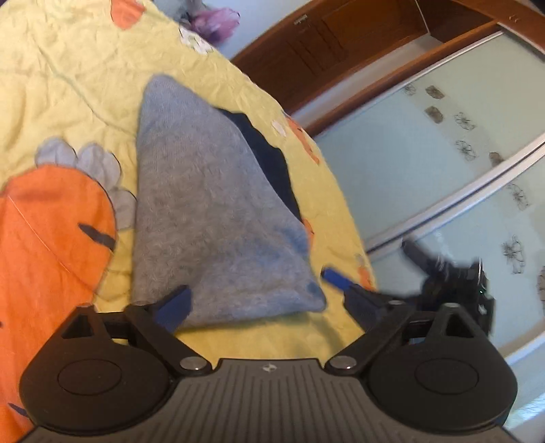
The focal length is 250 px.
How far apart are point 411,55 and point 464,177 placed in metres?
1.92

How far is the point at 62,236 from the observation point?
12.2 centimetres

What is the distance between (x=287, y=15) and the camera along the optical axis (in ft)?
5.19

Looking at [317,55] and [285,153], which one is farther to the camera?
[317,55]

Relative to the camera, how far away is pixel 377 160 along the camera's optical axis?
1210 mm

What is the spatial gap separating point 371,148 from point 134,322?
54.84 inches

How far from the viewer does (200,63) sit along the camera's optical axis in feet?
1.12

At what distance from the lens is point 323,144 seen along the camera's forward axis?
4.768ft

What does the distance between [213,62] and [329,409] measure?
498 millimetres

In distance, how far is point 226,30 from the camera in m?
1.40

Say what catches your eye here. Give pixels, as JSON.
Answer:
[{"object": "grey garment", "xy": [204, 211]}, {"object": "dark garment", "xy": [269, 160]}, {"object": "yellow bedspread", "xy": [68, 68]}]

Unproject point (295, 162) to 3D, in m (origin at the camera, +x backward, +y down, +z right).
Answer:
(-0.462, -0.121, 0.049)

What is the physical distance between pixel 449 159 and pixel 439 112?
29.4 centimetres

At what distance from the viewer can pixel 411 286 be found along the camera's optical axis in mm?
949

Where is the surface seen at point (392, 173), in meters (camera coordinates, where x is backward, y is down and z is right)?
(-1.131, -0.266, 0.602)

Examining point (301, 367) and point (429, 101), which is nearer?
point (301, 367)

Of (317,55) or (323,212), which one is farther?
(317,55)

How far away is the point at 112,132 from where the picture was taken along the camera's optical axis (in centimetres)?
18.7
